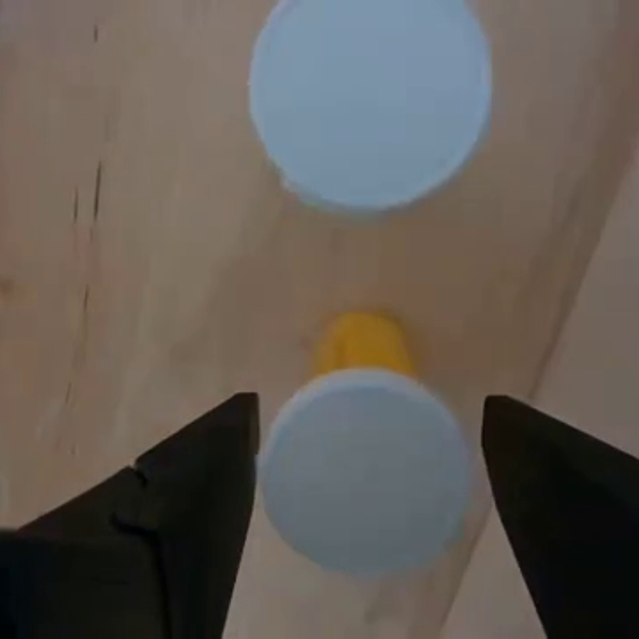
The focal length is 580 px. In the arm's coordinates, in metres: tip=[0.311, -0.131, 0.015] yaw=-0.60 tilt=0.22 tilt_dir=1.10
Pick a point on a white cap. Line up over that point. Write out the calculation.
White cap: pixel (366, 453)
Spot straight below the gripper: (378, 424)
Gap right in the picture ≈ -0.004 m
Gap up in the picture ≈ 0.007 m, after correcting for the viewing angle (in raw pixels, the point is below the landing spot)
Picture right, in the arm's axes = (cos(yaw), sin(yaw)) = (cos(-0.60), sin(-0.60)) = (0.825, -0.565)
Picture up, in the arm's axes = (-sin(yaw), cos(yaw)) = (0.565, 0.825)
Move = gap right · picture right + gap up · picture up = -0.004 · (0.825, -0.565) + 0.007 · (0.565, 0.825) = (0.001, 0.008) m
Target = tip + move = (0.311, -0.131) + (0.001, 0.008) = (0.312, -0.123) m
Length of the move = √(0.001² + 0.008²) = 0.008 m
Lined up already (within 0.02 m)? 0.008 < 0.02, so yes
